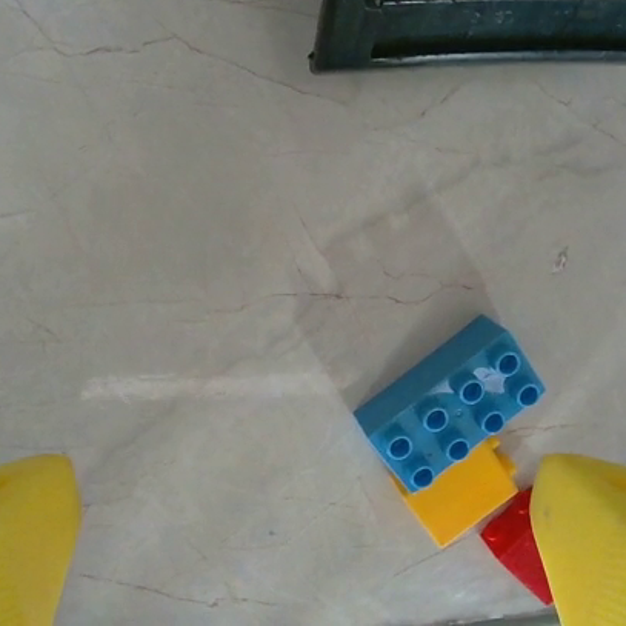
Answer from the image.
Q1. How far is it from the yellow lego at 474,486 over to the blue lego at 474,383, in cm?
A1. approx. 4.6 centimeters

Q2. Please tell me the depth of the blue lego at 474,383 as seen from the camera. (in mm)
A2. approx. 214 millimeters

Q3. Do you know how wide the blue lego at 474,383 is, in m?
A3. approx. 0.036 meters

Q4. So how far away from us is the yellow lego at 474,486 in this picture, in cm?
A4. approx. 23.0 centimeters

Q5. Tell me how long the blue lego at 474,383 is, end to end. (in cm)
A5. approx. 6.1 centimeters

